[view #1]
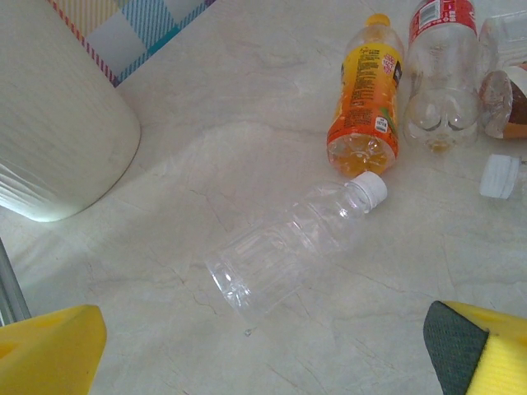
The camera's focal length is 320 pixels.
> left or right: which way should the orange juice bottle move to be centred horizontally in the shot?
left
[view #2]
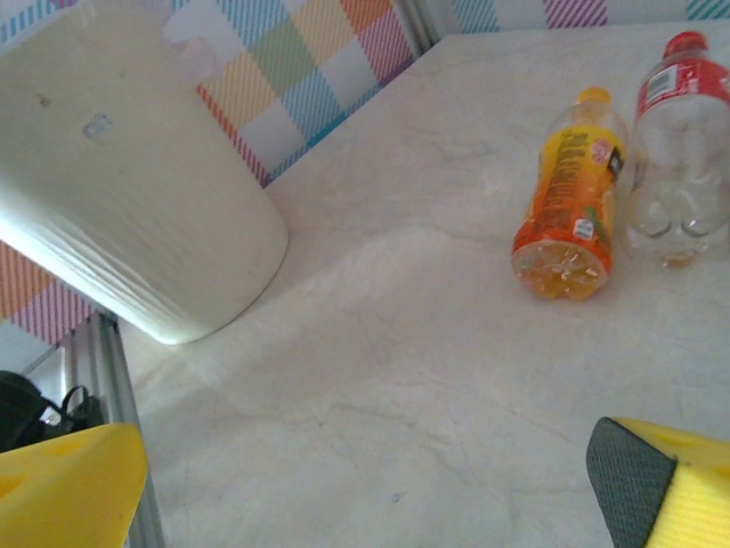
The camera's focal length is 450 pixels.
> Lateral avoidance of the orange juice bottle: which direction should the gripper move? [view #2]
left
